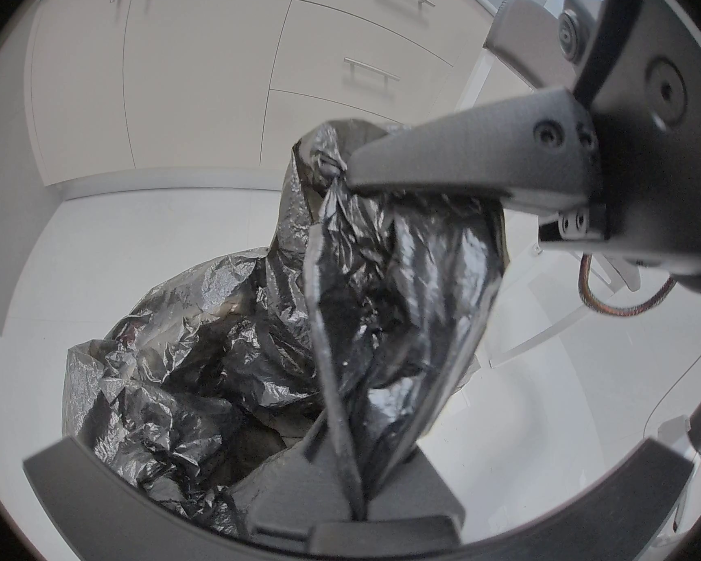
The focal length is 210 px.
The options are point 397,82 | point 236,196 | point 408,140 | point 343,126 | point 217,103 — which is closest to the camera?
point 408,140

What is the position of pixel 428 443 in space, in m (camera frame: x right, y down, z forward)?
(0.162, 0.346, 0.361)

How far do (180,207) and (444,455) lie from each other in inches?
36.52

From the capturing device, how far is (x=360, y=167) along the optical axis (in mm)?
61

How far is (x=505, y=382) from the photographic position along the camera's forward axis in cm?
51.4

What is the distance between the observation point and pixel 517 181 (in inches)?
1.33

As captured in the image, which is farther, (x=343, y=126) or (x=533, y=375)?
(x=533, y=375)

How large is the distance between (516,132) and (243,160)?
2.145ft

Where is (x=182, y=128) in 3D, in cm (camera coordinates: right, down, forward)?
(-42.4, -37.5, 36.6)

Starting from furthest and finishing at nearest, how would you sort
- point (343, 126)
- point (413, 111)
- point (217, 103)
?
1. point (413, 111)
2. point (217, 103)
3. point (343, 126)

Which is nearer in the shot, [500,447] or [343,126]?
[343,126]

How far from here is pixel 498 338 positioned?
0.608m

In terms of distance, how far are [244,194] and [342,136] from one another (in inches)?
26.85

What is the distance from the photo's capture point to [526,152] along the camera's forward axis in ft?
0.101

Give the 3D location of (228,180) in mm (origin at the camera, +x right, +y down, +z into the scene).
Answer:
(-388, -313, 569)

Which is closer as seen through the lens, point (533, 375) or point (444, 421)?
point (444, 421)

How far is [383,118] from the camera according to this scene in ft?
1.649

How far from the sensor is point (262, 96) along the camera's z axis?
1.241ft

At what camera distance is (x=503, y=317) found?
0.683 meters

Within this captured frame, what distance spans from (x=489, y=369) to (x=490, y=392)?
7.0 cm

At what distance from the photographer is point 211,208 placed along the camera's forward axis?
0.538m

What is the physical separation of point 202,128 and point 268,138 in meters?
0.175

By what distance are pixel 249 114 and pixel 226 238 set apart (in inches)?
12.73
